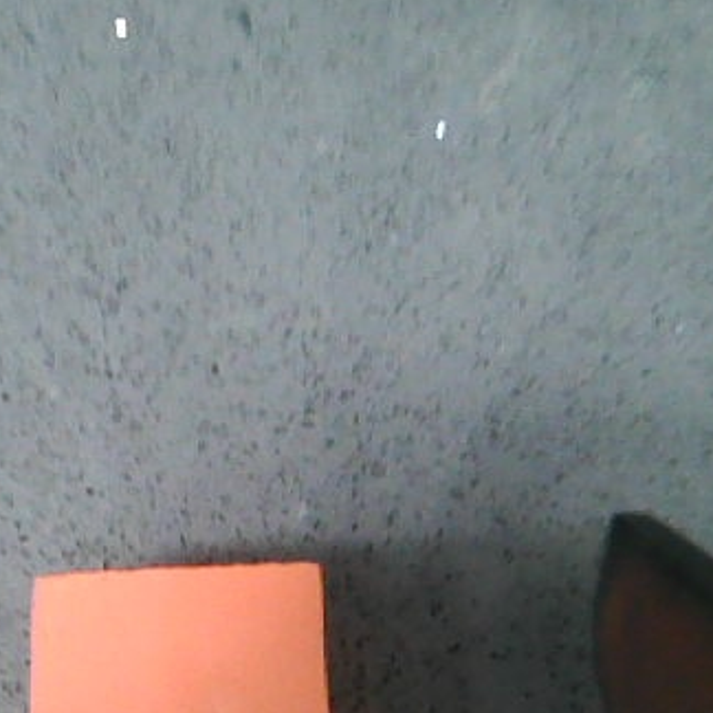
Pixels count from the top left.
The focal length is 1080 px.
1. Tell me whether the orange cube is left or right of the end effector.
left
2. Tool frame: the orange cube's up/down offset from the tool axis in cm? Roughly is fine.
down by 7
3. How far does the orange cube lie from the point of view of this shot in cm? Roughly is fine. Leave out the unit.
21
